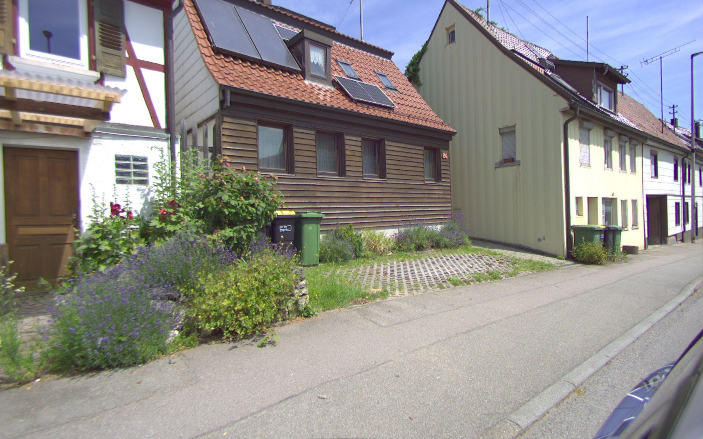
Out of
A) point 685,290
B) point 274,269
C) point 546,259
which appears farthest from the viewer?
point 546,259

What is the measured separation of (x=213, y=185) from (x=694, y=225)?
27.8 m

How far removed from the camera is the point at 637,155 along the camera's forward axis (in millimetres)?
15422

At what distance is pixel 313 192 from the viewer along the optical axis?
322 inches

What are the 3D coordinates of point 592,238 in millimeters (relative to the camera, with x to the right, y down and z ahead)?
(6991, 631, 10354)

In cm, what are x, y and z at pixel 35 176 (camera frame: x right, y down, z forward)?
(-458, -56, 535)

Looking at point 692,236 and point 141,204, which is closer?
point 141,204

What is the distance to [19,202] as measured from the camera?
17.1 feet

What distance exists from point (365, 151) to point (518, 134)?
17.6 ft

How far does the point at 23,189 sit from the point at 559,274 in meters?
9.94

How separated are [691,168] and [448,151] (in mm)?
19293

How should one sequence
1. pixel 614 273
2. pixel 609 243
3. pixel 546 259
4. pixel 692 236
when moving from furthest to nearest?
1. pixel 692 236
2. pixel 609 243
3. pixel 546 259
4. pixel 614 273

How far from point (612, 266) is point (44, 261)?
12260mm

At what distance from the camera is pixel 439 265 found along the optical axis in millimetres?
8239

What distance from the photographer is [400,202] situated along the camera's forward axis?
10094 millimetres

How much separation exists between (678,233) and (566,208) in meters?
13.5

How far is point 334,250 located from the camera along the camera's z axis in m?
7.70

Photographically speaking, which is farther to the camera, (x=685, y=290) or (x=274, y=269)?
(x=685, y=290)

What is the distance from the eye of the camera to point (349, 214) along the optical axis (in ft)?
29.0

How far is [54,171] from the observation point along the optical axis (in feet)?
18.0

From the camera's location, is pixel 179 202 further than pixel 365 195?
No

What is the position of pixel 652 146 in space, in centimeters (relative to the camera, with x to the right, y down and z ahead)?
(1401, -303, 1665)

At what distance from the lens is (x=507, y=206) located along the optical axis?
12070 millimetres
